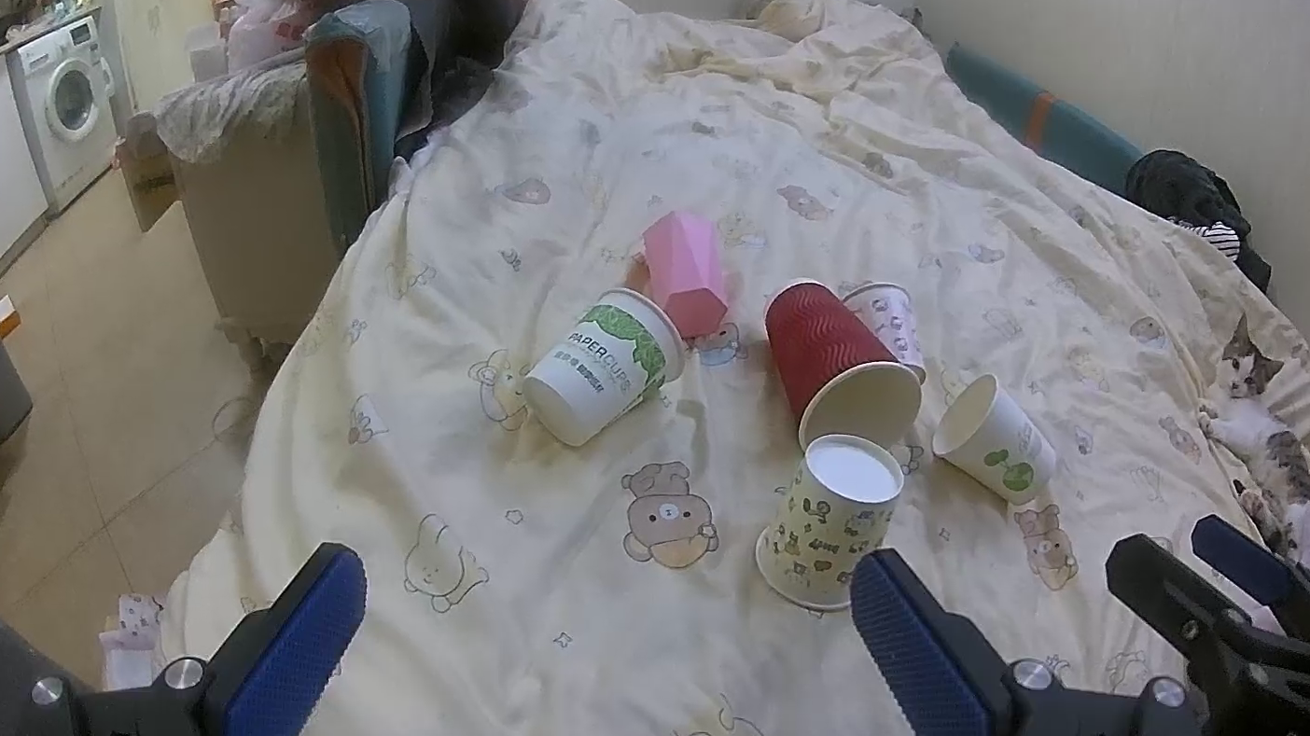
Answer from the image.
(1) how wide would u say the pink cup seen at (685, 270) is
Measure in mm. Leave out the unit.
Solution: 59
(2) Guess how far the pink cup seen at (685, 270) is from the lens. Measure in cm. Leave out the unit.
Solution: 41.8
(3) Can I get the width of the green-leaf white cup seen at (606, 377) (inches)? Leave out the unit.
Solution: 2.3
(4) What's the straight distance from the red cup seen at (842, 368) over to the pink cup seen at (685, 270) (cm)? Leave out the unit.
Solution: 14.9
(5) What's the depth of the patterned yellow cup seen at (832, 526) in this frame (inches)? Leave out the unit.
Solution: 9.8
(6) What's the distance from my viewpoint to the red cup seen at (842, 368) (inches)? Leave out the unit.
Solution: 12.5
